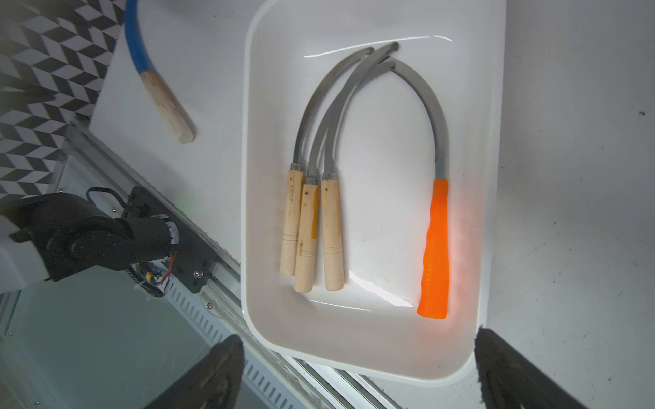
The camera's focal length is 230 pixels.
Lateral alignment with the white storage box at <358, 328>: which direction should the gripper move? right
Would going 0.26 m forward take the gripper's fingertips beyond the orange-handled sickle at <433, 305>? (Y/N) Y
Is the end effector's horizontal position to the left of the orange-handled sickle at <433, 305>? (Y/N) Y
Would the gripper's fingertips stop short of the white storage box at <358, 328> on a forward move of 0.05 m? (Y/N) Y
